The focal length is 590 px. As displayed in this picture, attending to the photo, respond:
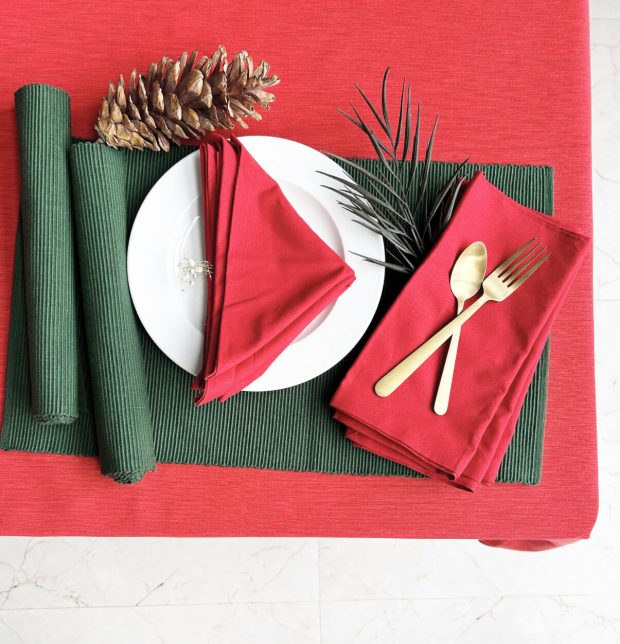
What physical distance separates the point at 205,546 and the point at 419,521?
701mm

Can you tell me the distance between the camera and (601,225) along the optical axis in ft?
4.34

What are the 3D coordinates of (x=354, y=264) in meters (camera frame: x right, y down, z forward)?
(0.05, -0.06, 0.67)

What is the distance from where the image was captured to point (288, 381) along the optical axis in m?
0.66

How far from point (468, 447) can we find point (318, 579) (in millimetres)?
759

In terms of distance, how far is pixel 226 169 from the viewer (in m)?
0.64

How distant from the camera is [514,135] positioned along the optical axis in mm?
733

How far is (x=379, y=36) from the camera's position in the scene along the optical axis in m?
0.73

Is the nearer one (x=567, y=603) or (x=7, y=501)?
(x=7, y=501)

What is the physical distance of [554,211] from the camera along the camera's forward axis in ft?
2.42

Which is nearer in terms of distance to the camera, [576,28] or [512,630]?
[576,28]

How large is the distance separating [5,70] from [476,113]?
57cm

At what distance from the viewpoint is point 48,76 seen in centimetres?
71

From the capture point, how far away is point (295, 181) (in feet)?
2.21

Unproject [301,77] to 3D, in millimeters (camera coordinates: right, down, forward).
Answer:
(-10, -300, 729)

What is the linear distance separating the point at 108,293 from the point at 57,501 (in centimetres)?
25

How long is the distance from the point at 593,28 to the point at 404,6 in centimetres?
84

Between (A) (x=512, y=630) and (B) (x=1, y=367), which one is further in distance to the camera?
(A) (x=512, y=630)

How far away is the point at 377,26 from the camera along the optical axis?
29.0 inches

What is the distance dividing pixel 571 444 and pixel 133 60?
0.70 m

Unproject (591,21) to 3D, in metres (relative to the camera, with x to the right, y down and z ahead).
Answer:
(0.63, -0.68, 1.33)
